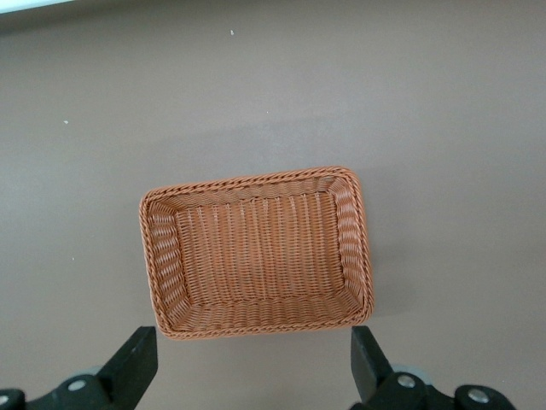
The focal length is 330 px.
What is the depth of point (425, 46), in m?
0.514
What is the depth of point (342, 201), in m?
0.517
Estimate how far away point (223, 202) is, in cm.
54.8
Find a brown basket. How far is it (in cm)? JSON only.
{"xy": [262, 254], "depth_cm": 55.3}
